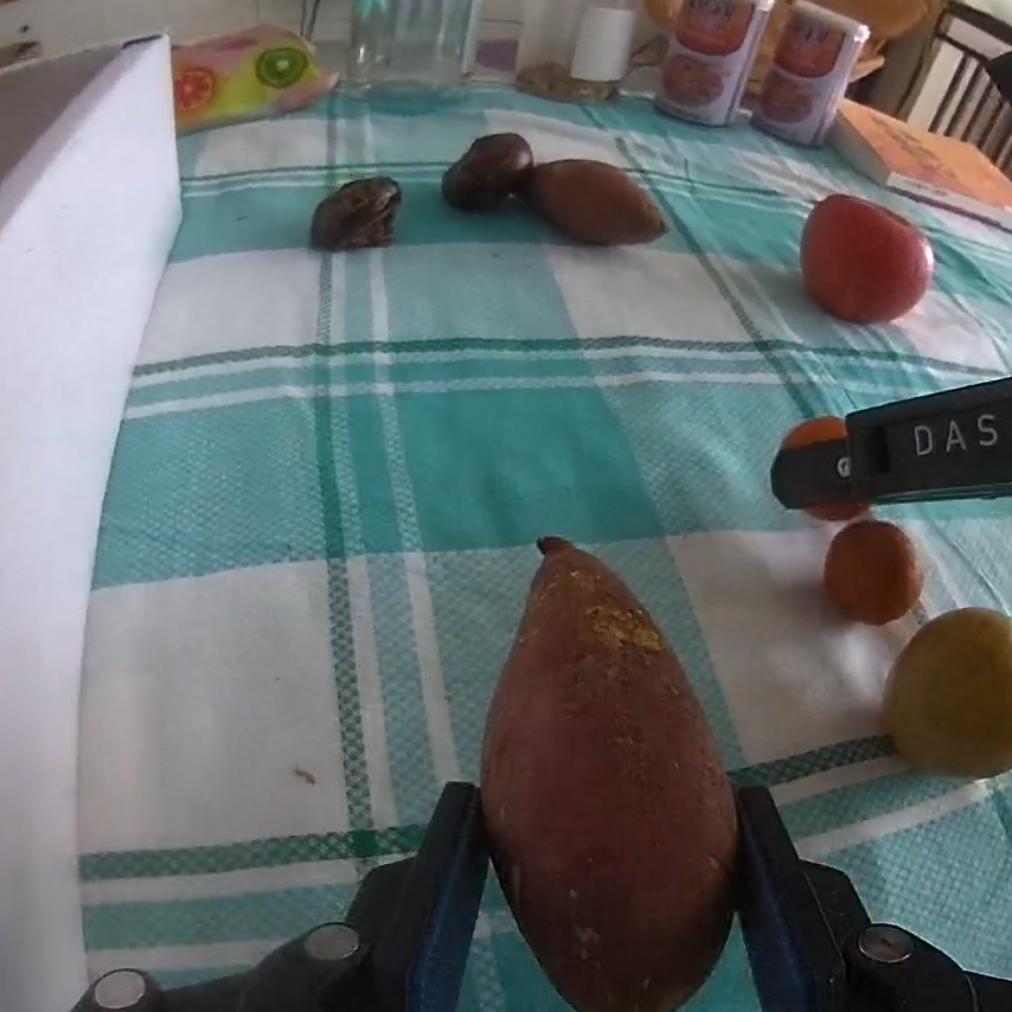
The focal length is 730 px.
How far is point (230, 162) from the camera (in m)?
0.31
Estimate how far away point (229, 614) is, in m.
0.18
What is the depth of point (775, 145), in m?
0.48
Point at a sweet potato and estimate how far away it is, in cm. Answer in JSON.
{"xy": [608, 806], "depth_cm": 10.0}
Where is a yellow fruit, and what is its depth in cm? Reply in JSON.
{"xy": [969, 693], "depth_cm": 16.9}
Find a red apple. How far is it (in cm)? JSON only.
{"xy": [864, 261], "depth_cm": 29.8}
